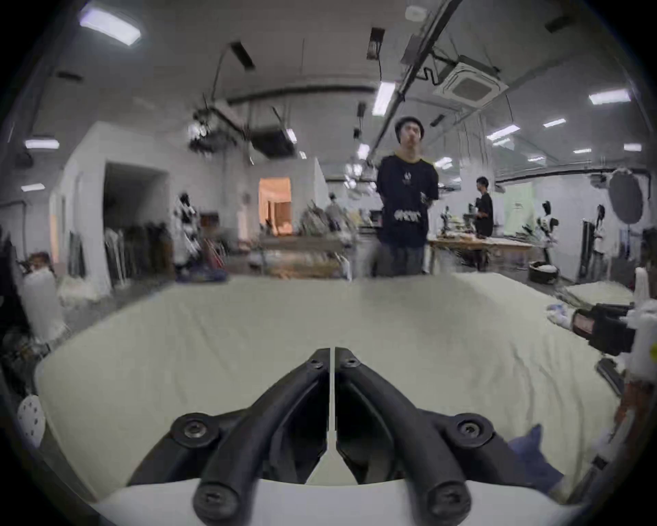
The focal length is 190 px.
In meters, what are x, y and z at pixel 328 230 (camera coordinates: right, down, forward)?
(-0.001, -0.297, 1.759)

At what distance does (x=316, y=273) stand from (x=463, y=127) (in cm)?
753.2

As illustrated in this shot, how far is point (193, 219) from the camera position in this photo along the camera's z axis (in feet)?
10.311

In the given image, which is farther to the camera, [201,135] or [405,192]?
[201,135]

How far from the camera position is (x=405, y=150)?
1.129 m

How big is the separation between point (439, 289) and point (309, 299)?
0.600 m

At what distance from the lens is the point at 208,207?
4976mm

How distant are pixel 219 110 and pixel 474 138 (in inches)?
303.40

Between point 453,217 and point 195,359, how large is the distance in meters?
7.571

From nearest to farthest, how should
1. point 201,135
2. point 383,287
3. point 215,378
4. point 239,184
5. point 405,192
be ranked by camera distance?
1. point 215,378
2. point 383,287
3. point 405,192
4. point 201,135
5. point 239,184

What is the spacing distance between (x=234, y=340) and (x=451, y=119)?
30.602 feet

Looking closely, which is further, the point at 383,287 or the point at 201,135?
the point at 201,135

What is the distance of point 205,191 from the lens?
4.767m

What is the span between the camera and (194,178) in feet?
13.966

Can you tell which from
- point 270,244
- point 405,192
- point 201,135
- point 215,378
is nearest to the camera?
point 215,378

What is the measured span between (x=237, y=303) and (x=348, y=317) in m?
0.421

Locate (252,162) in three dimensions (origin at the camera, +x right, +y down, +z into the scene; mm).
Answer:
(-2716, -3576, 5960)

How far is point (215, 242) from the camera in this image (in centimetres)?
403.8

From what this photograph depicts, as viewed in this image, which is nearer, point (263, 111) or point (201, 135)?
point (201, 135)

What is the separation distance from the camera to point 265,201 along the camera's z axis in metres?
6.396

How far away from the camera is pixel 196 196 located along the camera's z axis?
174.80 inches

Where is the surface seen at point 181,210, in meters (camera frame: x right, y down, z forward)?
(-2.715, -0.989, 2.850)

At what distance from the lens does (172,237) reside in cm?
374.5
